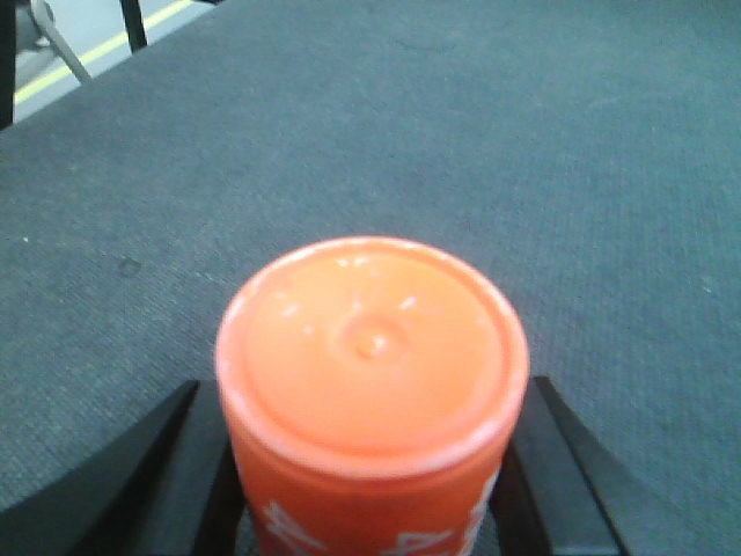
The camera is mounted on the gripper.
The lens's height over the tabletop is 139 millimetres.
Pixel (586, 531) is 68 millimetres above the tabletop.
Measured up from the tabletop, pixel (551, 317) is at 0 millimetres.
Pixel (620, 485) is 67 millimetres above the tabletop.
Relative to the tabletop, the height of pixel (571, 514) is 67 millimetres.
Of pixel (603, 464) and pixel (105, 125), pixel (105, 125) is lower.
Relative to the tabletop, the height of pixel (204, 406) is 54 millimetres.
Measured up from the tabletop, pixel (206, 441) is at 57 millimetres.
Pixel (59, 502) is 68 millimetres above the tabletop.
